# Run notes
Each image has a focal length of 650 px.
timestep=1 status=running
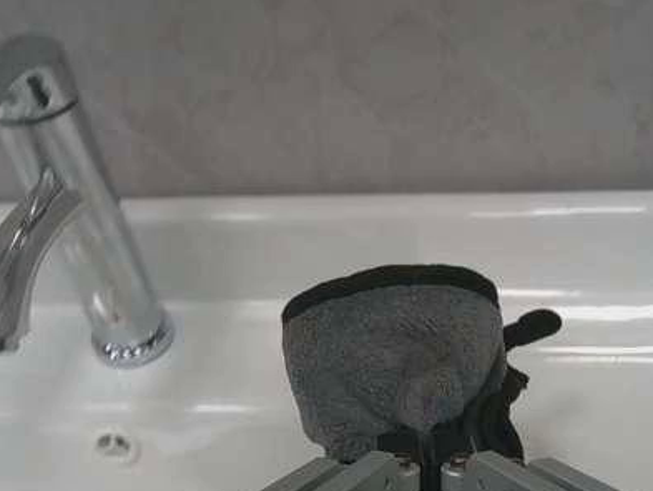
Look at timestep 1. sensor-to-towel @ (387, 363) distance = 20.7 cm
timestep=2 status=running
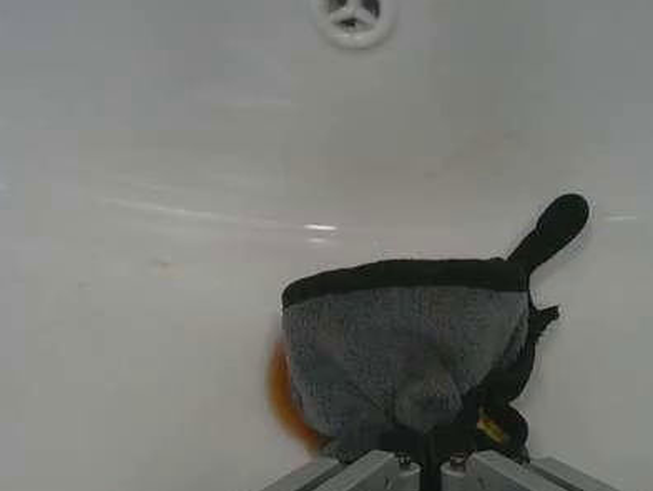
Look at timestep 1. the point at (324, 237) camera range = 42.0 cm
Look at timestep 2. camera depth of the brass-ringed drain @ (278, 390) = 24.8 cm
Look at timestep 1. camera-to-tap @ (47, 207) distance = 32.1 cm
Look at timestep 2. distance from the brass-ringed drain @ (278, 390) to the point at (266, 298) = 3.6 cm
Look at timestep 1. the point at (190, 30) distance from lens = 38.6 cm
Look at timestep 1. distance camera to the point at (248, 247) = 42.7 cm
